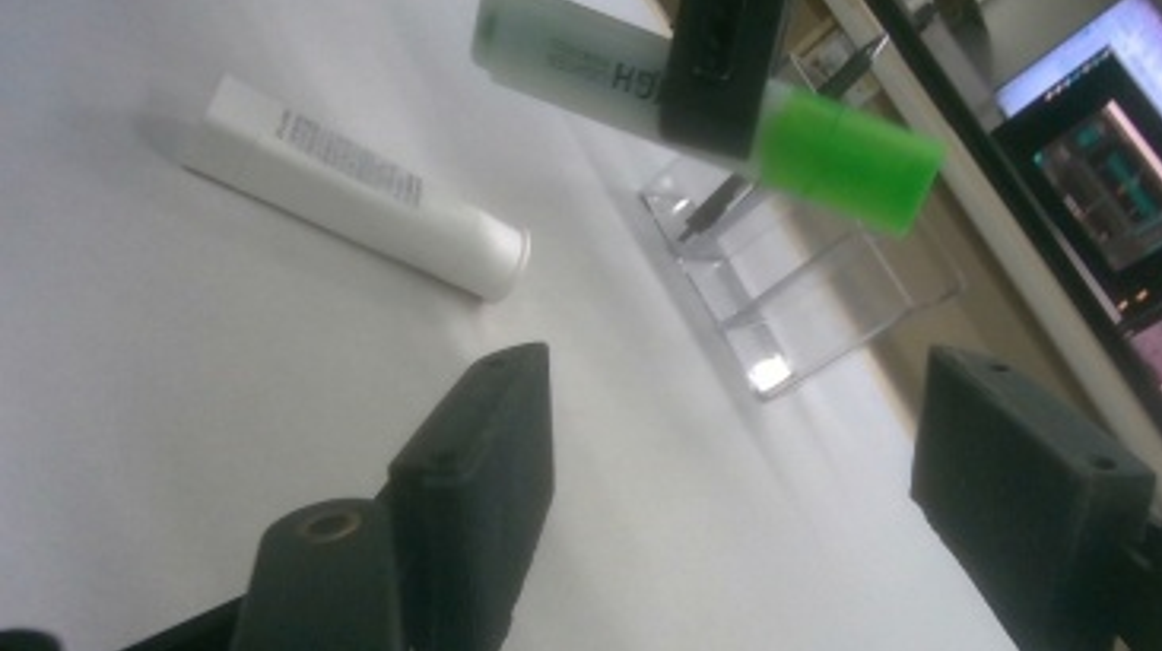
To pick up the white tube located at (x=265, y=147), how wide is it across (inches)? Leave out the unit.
1.0

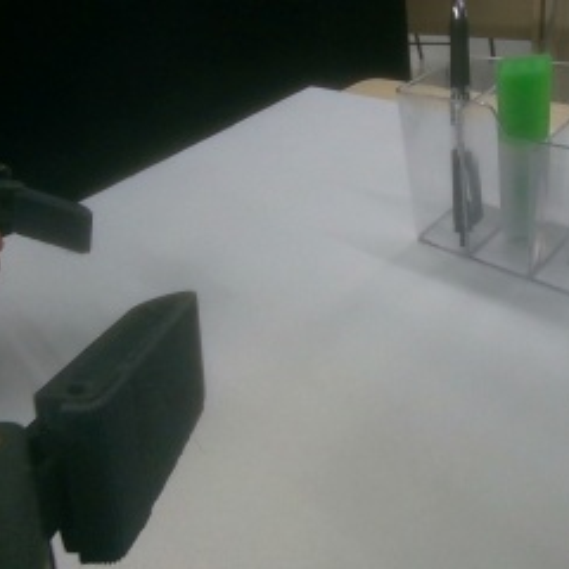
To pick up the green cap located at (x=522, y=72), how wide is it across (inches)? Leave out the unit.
0.9

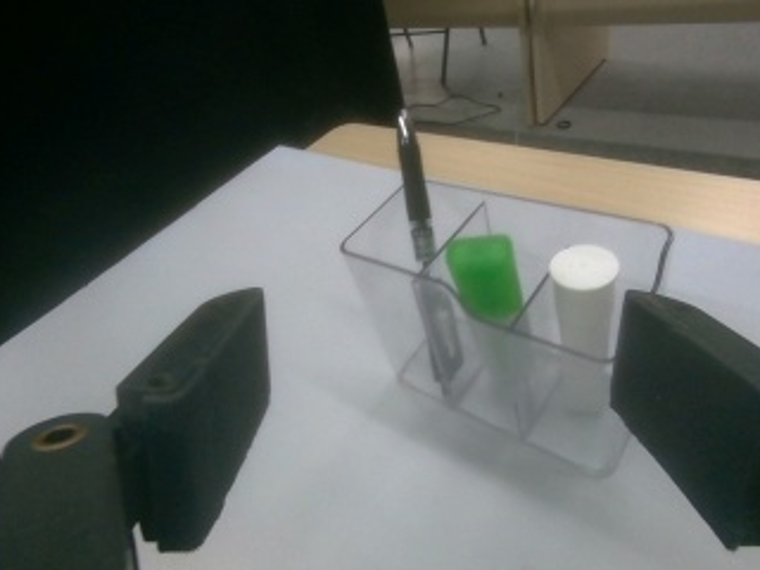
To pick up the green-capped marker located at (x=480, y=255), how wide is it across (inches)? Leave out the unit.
0.9

